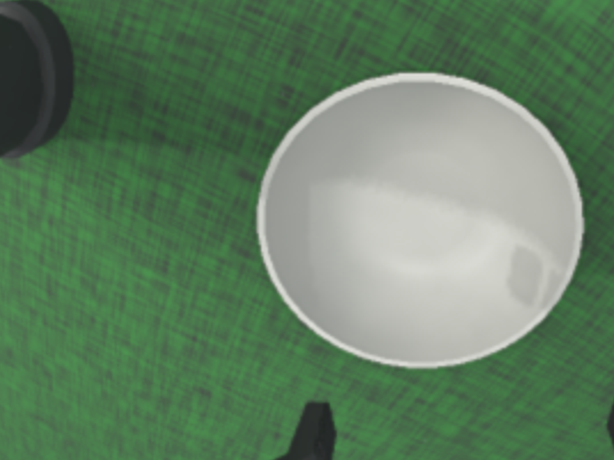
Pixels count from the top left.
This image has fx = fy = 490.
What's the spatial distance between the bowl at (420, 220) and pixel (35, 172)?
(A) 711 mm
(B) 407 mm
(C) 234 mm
(C) 234 mm
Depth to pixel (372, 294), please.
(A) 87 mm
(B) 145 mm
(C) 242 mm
(C) 242 mm
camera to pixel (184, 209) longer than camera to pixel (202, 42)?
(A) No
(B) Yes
(B) Yes
